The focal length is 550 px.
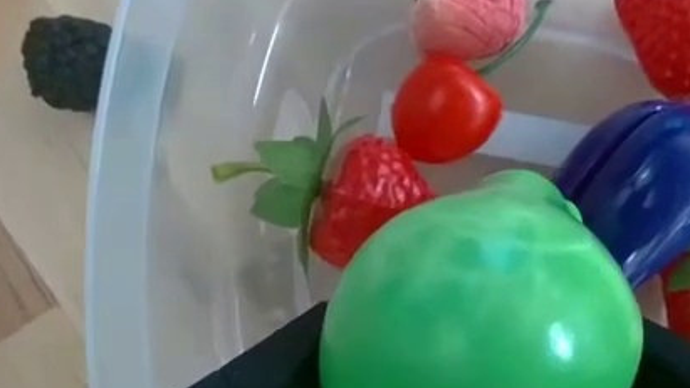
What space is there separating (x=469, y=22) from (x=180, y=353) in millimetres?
113

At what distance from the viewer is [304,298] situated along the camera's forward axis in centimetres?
15.1

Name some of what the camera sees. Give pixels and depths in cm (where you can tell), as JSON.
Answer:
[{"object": "round green fruit", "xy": [477, 330], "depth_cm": 6.5}, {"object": "clear tub", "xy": [123, 178]}, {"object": "purple eggplant", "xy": [657, 178], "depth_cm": 10.5}]

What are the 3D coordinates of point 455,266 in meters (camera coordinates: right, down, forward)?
(0.014, 0.009, 0.069)

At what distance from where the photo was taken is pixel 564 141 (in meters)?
0.14

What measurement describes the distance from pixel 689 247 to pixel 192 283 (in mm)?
125

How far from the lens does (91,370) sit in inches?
6.08

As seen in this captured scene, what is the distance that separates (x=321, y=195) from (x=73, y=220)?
0.08 meters

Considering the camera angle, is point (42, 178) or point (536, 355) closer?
point (536, 355)

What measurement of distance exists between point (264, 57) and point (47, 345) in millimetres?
98

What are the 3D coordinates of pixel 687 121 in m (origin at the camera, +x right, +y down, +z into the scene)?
(0.071, -0.015, 0.106)

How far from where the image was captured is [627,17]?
0.13 metres

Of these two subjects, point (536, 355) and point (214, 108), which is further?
point (214, 108)

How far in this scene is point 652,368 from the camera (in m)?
0.07

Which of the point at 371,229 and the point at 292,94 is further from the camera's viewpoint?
the point at 292,94

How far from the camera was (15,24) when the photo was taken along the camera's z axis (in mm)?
160

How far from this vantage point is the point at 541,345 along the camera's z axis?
0.208ft

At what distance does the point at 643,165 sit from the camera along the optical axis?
106mm
